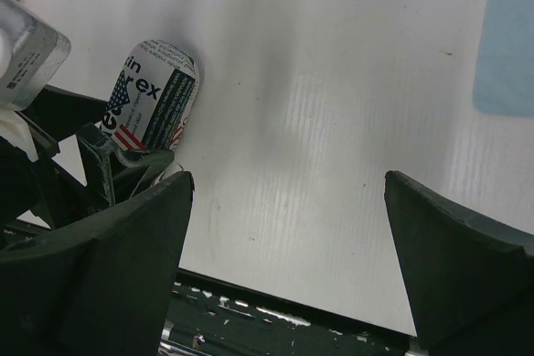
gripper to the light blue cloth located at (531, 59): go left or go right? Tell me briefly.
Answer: Confirmed: right.
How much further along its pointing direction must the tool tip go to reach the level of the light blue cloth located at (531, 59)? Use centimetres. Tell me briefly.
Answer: 9.9 centimetres along the approach axis.
